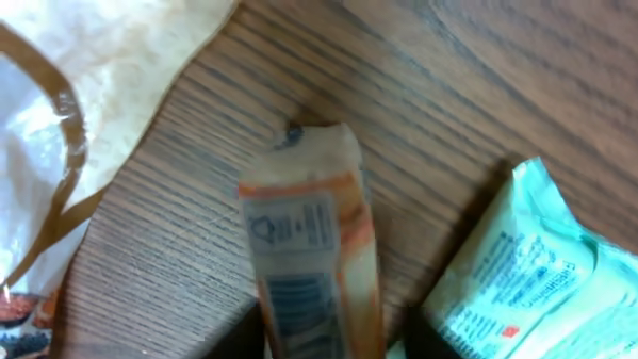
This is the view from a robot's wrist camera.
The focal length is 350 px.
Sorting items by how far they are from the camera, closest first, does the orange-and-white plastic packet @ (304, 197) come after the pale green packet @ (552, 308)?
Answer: no
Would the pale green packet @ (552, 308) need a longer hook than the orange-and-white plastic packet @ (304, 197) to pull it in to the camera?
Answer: yes
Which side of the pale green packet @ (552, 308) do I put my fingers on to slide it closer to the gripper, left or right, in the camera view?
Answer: right
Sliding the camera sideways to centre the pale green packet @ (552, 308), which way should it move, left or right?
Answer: right
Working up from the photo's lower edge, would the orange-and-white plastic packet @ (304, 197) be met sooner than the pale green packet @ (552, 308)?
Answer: no
